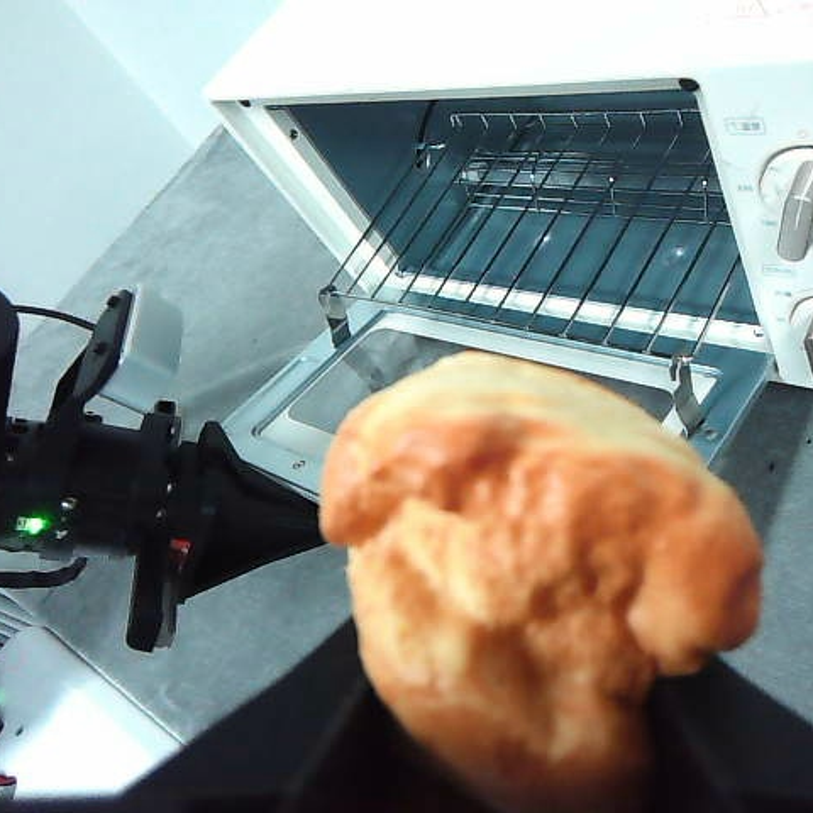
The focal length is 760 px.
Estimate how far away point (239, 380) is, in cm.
60.9
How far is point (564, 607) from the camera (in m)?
0.077
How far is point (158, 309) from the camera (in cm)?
36.1
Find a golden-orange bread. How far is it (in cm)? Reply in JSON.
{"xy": [551, 554], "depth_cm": 7.7}
